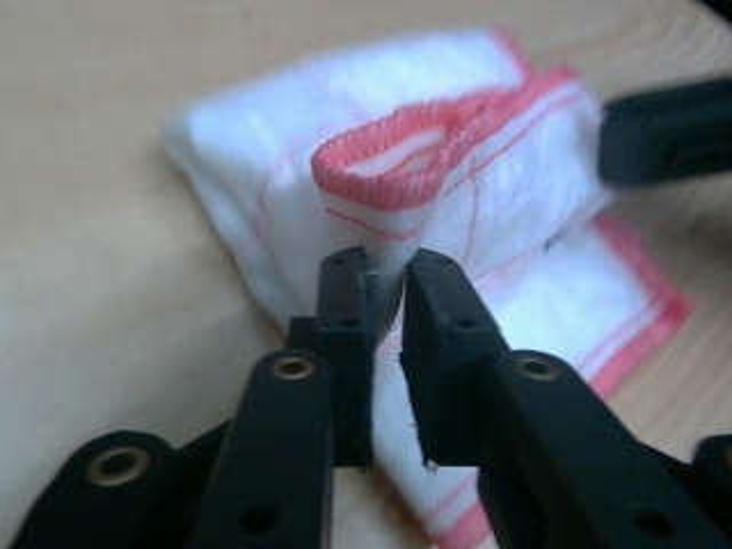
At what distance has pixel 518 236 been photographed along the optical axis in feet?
0.490

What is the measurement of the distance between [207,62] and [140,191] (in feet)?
0.211

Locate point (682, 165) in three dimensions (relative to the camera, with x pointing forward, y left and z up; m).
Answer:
(0.160, -0.099, 0.034)

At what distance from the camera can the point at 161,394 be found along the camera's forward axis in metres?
0.114

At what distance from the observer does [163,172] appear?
0.146 metres

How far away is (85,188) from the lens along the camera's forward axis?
13.5 centimetres

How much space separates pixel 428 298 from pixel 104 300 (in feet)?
0.276

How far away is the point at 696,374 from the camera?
0.567 feet

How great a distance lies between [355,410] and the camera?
76mm

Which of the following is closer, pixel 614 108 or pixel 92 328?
pixel 92 328

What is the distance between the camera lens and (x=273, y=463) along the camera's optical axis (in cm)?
5.3

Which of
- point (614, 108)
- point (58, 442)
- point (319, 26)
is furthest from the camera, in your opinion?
point (319, 26)

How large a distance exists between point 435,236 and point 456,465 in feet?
0.196

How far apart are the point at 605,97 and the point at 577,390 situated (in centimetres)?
23.1

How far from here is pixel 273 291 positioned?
0.128 meters

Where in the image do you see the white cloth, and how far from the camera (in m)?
(403, 193), 0.093 m

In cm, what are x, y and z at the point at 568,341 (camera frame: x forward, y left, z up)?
(16.0, -6.4, -2.1)

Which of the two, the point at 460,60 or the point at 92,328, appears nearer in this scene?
the point at 92,328
